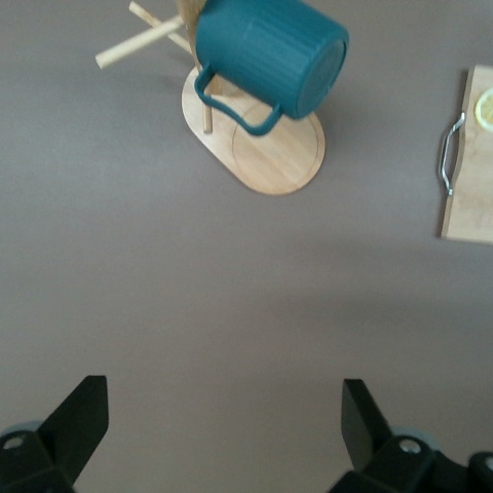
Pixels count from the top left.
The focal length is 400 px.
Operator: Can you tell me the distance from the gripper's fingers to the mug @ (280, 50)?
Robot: Around 0.239 m.
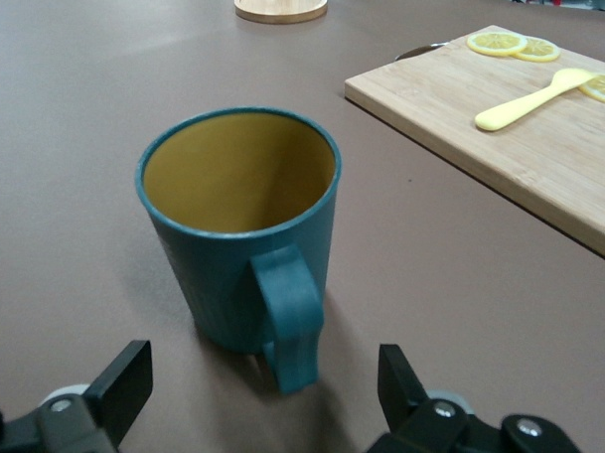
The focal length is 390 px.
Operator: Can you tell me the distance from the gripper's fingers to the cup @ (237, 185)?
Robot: Around 0.094 m.
